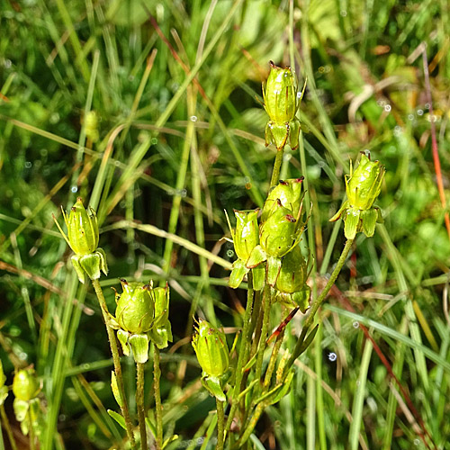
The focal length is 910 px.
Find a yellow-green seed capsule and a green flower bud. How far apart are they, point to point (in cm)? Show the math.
Yellow-green seed capsule: pixel (280, 94), depth ≈ 15.2 cm
Green flower bud: pixel (362, 198), depth ≈ 14.9 cm
Gap across the image ≈ 2.2 cm
Depth gap = 15.2 - 14.9 = 0.3 cm
Total distance = sqrt(gap across the image^2 + depth gap^2) = sqrt(2.2^2 + 0.3^2) = 2.2 cm
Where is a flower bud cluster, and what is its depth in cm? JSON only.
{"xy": [274, 245], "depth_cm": 14.3}
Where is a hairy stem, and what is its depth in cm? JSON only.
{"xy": [242, 352], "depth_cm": 15.2}
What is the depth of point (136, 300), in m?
0.140
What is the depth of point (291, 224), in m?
0.141
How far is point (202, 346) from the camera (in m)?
0.147
